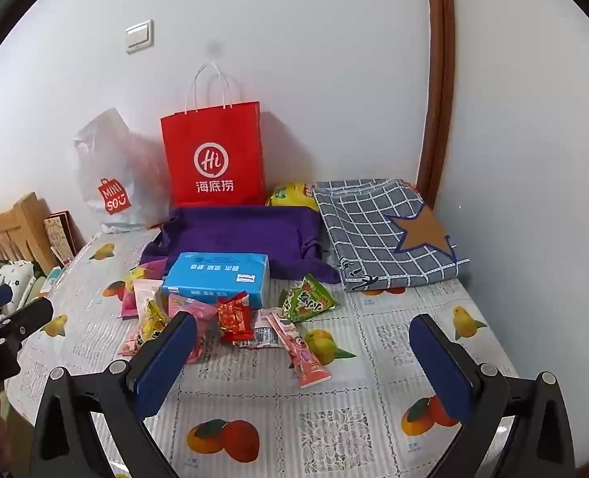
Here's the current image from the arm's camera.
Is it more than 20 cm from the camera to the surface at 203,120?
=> Yes.
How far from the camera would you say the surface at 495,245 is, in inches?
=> 16.5
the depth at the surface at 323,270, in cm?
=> 41.8
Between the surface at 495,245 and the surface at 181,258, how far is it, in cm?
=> 62.2
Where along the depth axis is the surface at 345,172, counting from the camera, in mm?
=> 680
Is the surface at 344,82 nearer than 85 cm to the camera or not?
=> Yes.
